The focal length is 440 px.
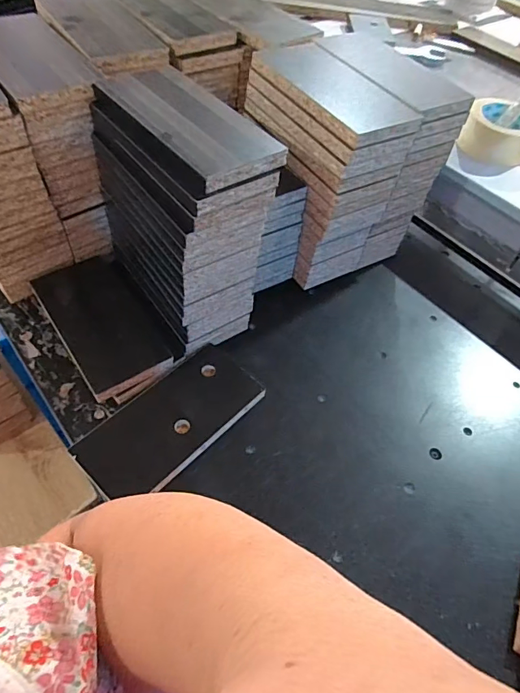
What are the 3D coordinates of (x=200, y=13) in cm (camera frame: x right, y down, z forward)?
(-7.7, -43.5, 57.8)

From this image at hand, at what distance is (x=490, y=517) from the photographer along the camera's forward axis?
0.445 m

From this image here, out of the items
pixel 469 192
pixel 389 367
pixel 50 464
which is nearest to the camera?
pixel 389 367

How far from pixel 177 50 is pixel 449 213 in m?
0.422

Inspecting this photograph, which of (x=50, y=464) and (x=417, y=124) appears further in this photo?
(x=50, y=464)

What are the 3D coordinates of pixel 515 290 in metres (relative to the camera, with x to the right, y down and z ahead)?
(0.363, -0.079, 0.630)

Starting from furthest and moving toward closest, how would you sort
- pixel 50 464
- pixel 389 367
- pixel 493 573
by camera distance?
1. pixel 50 464
2. pixel 389 367
3. pixel 493 573

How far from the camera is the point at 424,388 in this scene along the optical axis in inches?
21.03

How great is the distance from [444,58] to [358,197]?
1.971 ft

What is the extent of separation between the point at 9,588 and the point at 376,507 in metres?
0.336

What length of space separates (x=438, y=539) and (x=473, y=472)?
0.286 feet

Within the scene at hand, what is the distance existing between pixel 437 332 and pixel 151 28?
52.1cm

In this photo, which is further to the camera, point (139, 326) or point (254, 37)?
point (254, 37)

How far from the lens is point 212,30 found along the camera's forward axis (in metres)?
0.543

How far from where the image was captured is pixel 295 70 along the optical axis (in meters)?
0.498

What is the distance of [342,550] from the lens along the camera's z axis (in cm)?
41.5

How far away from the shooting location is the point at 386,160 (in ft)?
1.524

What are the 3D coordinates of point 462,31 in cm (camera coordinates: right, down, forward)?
(42.7, -66.7, 93.7)

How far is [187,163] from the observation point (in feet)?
1.192

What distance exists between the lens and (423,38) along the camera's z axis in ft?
2.979

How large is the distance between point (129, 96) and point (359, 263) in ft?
1.143

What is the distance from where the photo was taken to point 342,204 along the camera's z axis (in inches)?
18.75

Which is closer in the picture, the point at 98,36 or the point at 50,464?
the point at 98,36
